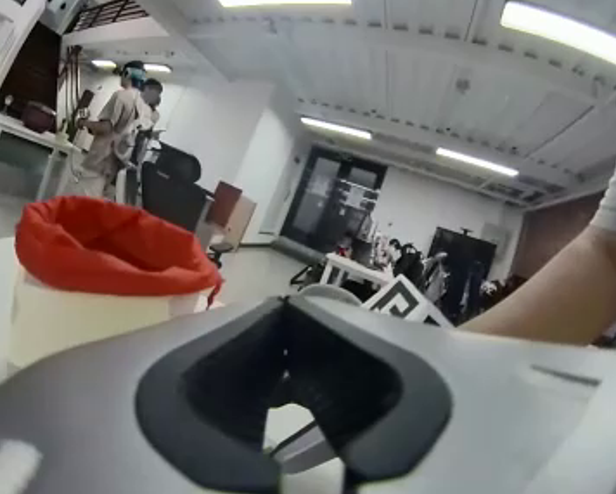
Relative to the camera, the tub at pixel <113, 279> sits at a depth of 15 cm.
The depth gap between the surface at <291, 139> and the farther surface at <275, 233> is 90 cm.
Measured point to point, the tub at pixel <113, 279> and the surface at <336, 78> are 370 cm apart.
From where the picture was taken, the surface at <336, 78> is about 303 cm away.
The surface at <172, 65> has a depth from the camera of 361 cm.
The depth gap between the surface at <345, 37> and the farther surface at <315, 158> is 314 cm.
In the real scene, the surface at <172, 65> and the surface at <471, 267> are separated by 590 cm, point to point.
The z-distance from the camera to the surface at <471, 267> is 329 cm.
